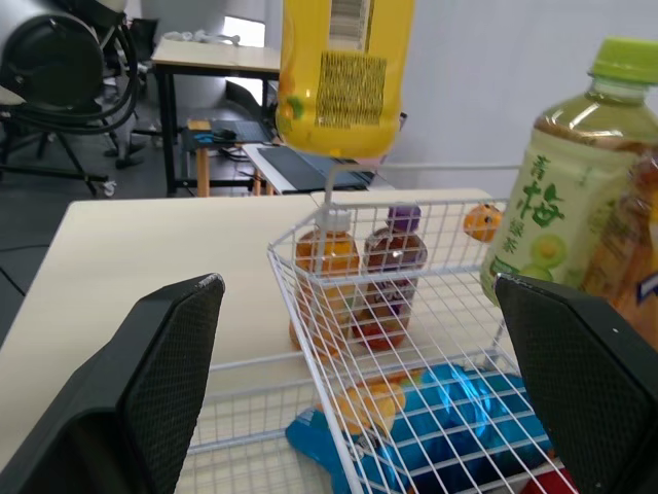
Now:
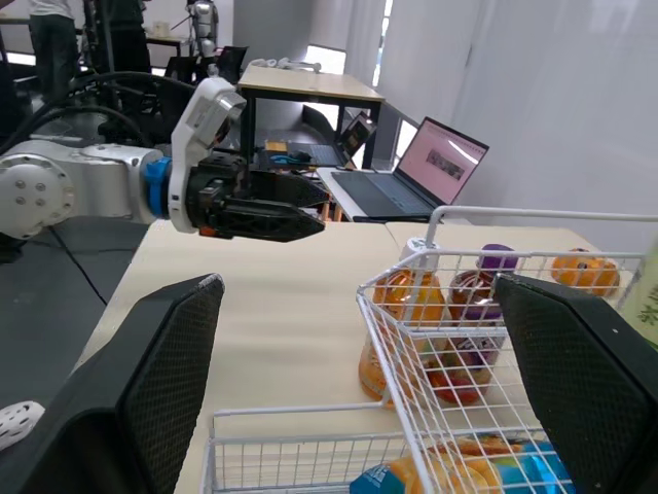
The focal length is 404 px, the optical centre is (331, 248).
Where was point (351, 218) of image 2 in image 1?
[280, 193]
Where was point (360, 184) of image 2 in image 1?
[287, 158]
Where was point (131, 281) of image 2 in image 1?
[50, 270]
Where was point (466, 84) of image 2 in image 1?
hidden
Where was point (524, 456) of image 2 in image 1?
[425, 376]
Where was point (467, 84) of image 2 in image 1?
hidden
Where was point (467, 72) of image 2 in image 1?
hidden
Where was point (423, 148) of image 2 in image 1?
hidden
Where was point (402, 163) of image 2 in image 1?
hidden
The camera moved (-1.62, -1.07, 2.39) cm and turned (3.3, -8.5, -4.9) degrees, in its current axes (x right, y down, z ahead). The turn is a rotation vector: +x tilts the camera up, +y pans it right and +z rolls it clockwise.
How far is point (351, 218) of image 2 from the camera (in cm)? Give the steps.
Match in image 1: (280, 193)
Lens distortion: small
Corrected for the turn = (280, 193) rotated by (-3.3, 8.5, 4.9) degrees = (344, 215)
Parallax in x = 344 - 351 = -7 px, too small to triangulate
Estimated depth ≈ 100.7 cm
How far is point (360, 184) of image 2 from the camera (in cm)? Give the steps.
Match in image 1: (287, 158)
Lens distortion: small
Corrected for the turn = (287, 158) rotated by (-3.3, 8.5, 4.9) degrees = (354, 182)
Parallax in x = 354 - 360 = -6 px, too small to triangulate
Estimated depth ≈ 119.5 cm
